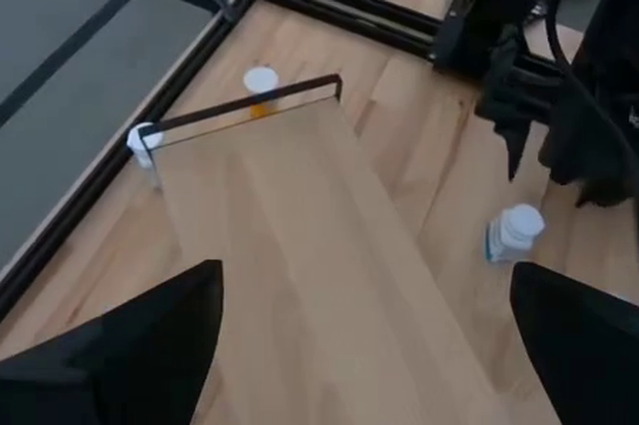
A list of the two items meant to run from left to right was accidentally written right to left. Which item heads that mistaken list, the smaller white bottle at (514, 230) or the white cap at (261, 79)? the smaller white bottle
Rotate this image 180 degrees: would the smaller white bottle at (514, 230) then appear higher than the white cap at (261, 79)? yes
Which direction should the white cap at (261, 79) be nudged, left or right, to bring it sideways toward the smaller white bottle at (514, 230) in the picture? right
